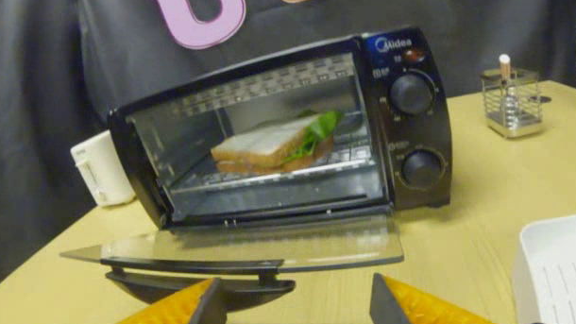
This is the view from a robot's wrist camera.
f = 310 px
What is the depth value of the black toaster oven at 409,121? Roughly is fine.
Approx. 24 centimetres.

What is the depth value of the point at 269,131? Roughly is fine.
Approx. 36 centimetres.

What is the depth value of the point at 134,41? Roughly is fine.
Approx. 80 centimetres.

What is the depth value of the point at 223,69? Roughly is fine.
Approx. 27 centimetres.

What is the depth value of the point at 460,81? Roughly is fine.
Approx. 63 centimetres.

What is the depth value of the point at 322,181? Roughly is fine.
Approx. 33 centimetres.

